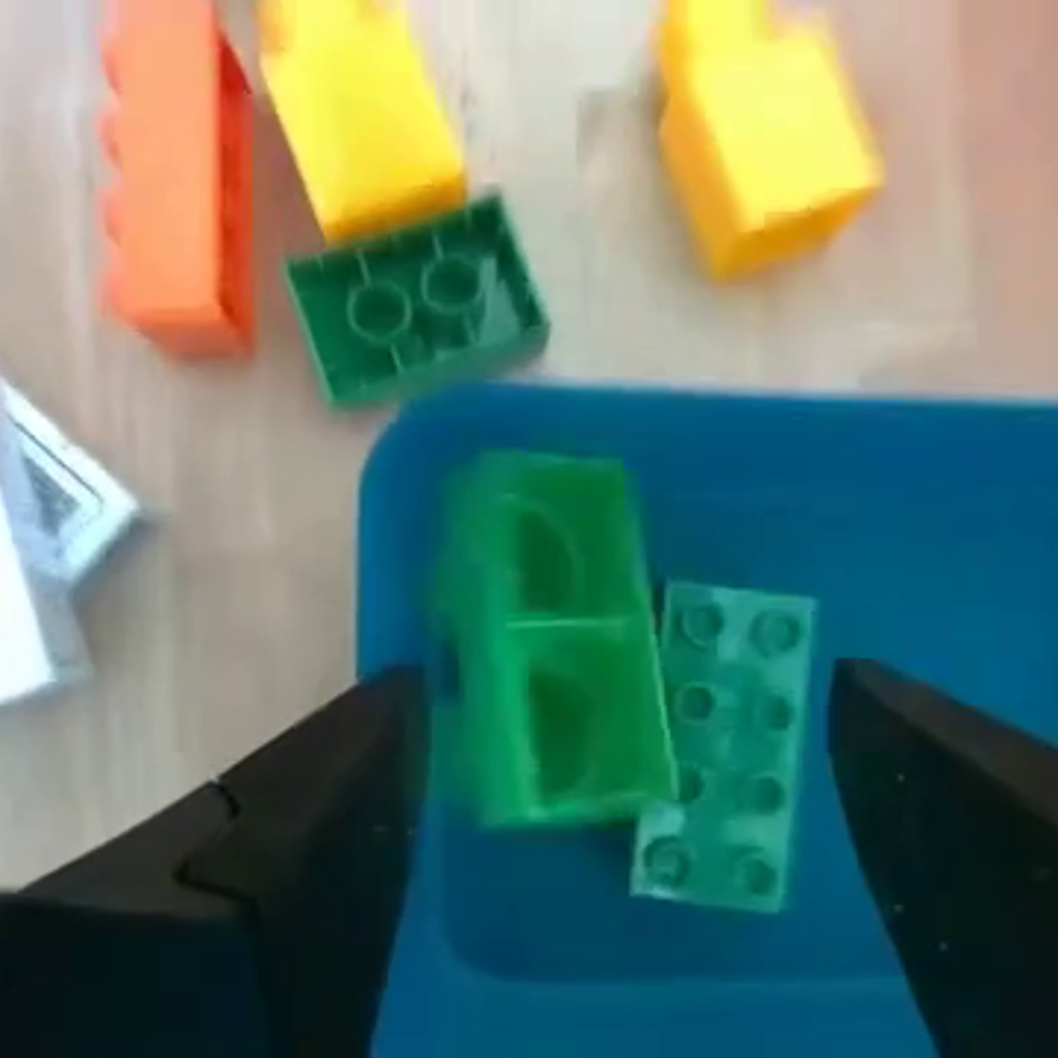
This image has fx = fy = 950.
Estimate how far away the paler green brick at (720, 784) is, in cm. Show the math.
Real size ≈ 6.3 cm
Edges: (707, 903), (744, 588)
Size in pixels = √((744 − 707)² + (903 − 588)²) = 317 px
Depth = focal length × real size / size in pixels = 950 × 6.3 / 317 = 18.9 cm
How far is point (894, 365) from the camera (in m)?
0.22
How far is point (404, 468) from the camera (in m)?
0.15
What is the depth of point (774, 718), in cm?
18.9
